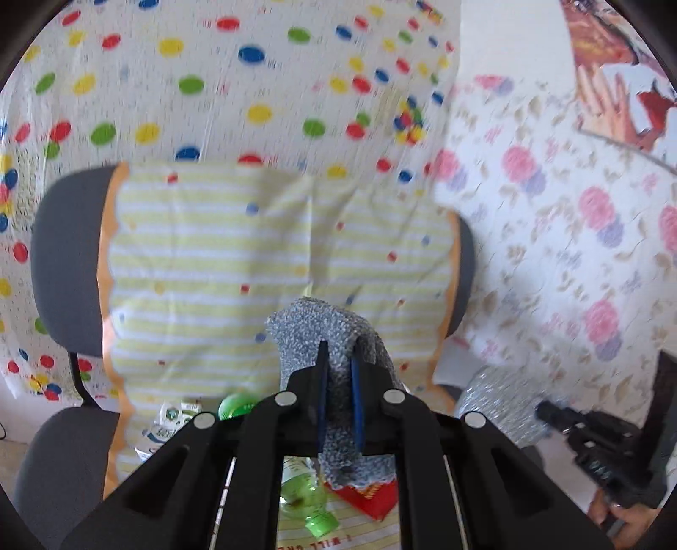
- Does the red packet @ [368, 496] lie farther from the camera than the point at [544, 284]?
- No.
